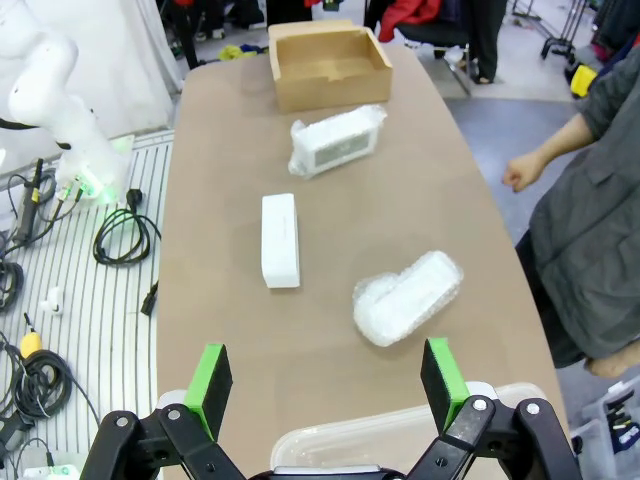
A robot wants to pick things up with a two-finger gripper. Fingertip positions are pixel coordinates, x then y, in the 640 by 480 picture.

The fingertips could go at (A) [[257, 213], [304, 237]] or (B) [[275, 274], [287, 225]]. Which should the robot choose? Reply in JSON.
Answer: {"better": "A", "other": "too_narrow"}

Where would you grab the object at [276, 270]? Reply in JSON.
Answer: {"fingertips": [[259, 243], [303, 240]]}

